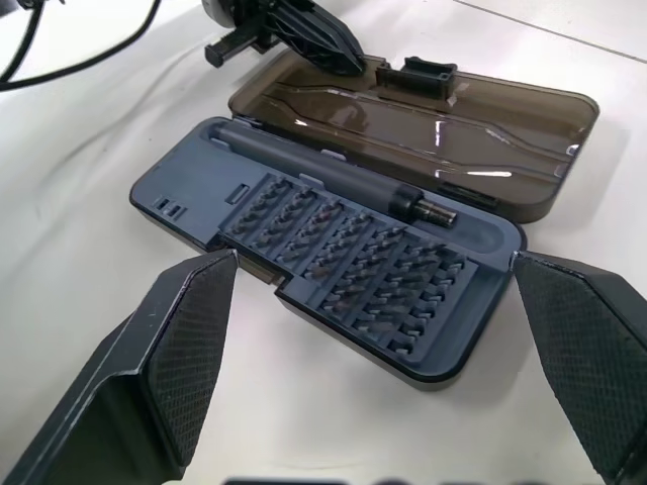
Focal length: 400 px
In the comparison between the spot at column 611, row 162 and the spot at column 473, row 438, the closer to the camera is the spot at column 473, row 438.
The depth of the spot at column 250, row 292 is 197mm.
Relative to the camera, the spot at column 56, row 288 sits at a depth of 229mm.
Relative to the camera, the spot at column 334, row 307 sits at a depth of 160mm.
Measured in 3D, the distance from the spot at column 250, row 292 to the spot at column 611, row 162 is 188mm.
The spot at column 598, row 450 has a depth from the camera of 68mm.
